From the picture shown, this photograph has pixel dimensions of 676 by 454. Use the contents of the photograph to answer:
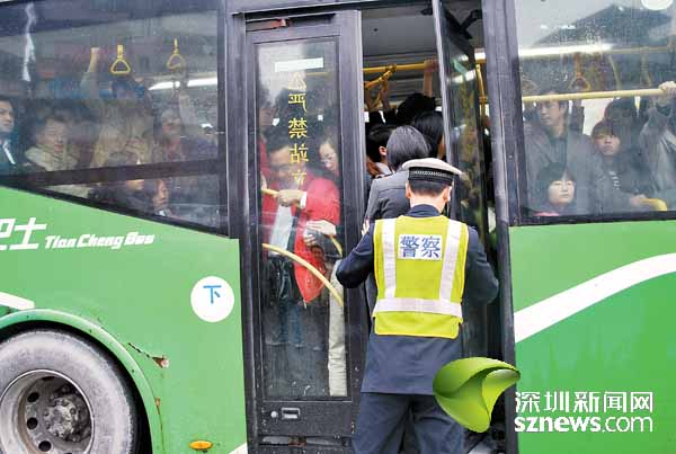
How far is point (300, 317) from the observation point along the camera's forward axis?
163 inches

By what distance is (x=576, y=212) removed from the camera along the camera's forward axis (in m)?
3.74

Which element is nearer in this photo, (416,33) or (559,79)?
(559,79)

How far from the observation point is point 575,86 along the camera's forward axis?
150 inches

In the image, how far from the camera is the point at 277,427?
412cm

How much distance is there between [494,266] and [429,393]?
143 centimetres

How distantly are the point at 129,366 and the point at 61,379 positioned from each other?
56 cm

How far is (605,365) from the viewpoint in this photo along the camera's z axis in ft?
12.0

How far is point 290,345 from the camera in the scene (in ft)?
13.6

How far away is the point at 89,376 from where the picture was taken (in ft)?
13.7

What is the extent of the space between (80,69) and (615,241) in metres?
2.99

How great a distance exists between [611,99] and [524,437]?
1.70 meters

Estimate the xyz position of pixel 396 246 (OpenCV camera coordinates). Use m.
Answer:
(0.24, 0.08, 3.17)

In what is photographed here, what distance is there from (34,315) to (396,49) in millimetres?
2940

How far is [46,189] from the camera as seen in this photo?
429cm

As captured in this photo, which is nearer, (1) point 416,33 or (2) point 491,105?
(2) point 491,105

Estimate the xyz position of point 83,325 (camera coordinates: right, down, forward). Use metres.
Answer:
(-1.38, 0.53, 4.18)

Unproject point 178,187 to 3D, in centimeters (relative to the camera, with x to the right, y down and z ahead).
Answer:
(-86, -21, 416)

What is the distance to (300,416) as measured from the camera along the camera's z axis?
4.09 metres

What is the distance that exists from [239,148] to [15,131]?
134cm
